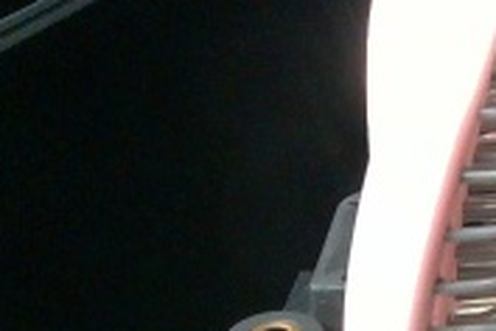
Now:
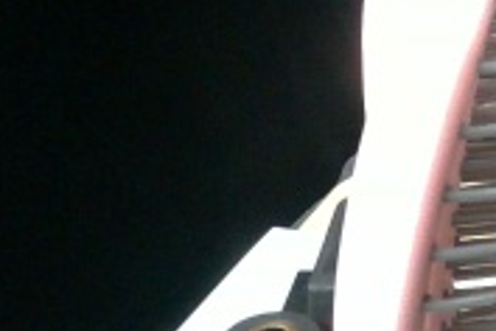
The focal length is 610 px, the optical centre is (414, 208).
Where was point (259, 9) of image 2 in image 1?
[298, 93]
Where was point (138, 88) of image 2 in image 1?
[187, 171]
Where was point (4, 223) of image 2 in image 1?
[61, 301]
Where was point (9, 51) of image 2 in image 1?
[74, 143]
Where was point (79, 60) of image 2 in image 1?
[135, 147]
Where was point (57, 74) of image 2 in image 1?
[114, 161]
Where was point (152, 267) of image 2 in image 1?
out of view
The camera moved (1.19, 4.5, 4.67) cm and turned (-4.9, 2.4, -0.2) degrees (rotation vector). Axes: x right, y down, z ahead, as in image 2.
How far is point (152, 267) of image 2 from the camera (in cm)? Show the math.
Same point in image 1: out of view, so can't triangulate
Depth ~ 116.2 cm
